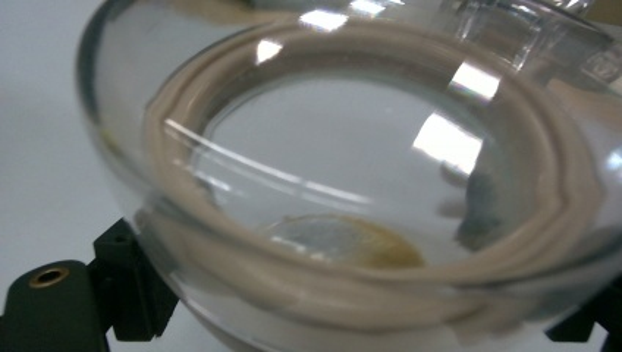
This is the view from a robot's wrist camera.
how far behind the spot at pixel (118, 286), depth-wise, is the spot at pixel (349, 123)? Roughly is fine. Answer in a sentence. From the viewpoint, the spot at pixel (349, 123) is farther than the spot at pixel (118, 286) by approximately 16 centimetres.
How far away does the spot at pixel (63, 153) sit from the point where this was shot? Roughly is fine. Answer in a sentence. The distance from the camera to the spot at pixel (63, 153) is 20 centimetres.
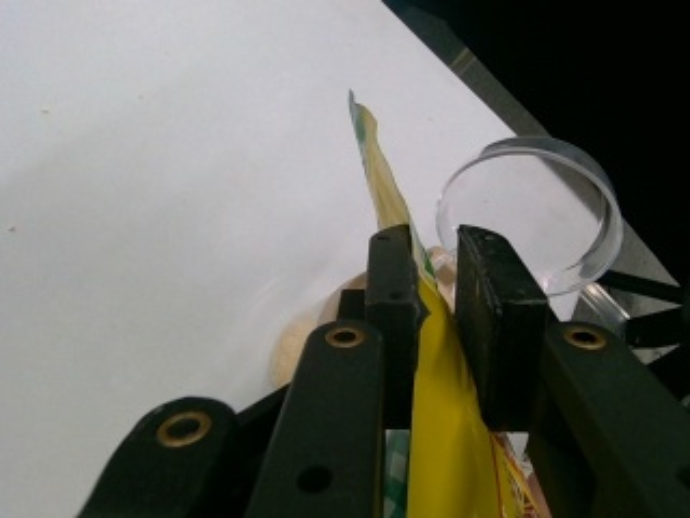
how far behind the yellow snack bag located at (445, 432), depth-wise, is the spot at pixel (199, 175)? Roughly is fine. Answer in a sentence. From the viewpoint, the spot at pixel (199, 175) is farther than the yellow snack bag located at (445, 432) by approximately 22 centimetres.
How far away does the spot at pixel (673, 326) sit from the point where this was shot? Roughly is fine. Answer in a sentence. The distance from the camera to the spot at pixel (673, 326) is 120 centimetres.
